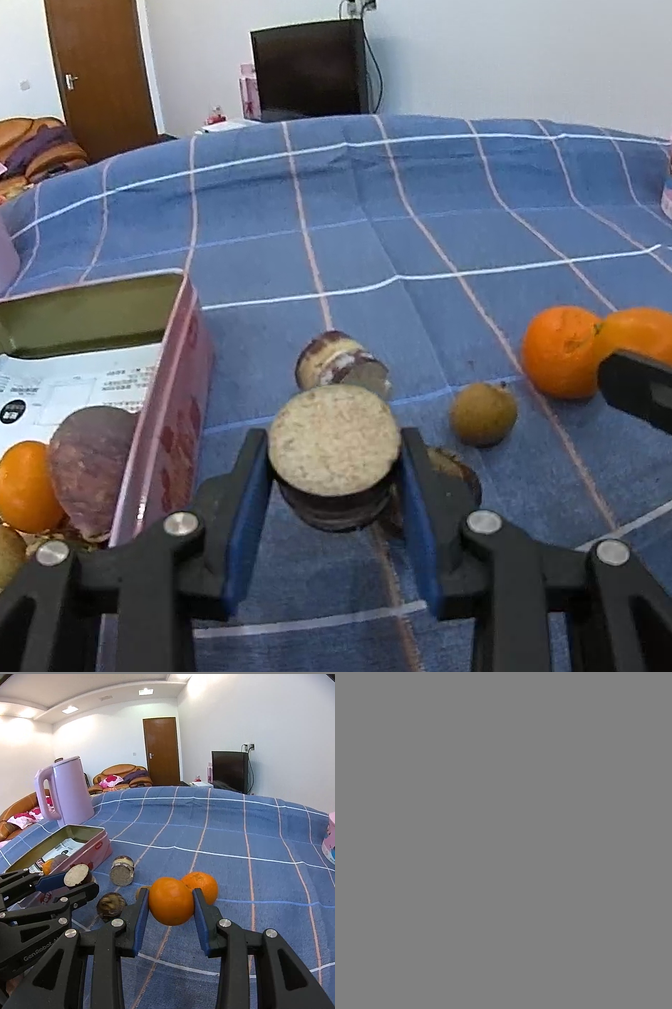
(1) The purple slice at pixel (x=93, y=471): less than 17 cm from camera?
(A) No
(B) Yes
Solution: (B) Yes
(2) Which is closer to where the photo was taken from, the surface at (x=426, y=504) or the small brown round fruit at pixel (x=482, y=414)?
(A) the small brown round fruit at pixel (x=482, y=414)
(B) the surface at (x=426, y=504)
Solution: (B) the surface at (x=426, y=504)
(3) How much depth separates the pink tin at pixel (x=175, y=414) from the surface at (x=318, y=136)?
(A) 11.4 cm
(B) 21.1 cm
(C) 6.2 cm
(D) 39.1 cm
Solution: (B) 21.1 cm
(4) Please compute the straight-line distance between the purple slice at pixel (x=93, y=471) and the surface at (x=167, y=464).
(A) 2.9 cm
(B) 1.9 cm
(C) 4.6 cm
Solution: (A) 2.9 cm
